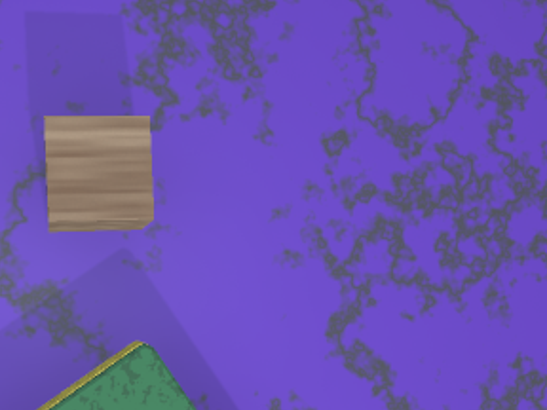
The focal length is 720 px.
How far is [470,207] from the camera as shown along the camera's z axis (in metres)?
0.295

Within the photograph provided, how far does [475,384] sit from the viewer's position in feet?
0.939

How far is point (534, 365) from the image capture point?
29.5 cm

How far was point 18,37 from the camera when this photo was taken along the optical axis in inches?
9.86

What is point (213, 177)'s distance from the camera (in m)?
0.265

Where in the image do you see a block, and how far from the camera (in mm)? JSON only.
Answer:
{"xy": [97, 173], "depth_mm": 220}

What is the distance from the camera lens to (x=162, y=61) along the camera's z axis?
0.265m

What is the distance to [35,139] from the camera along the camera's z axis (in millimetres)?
247

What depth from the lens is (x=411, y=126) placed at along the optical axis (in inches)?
11.50
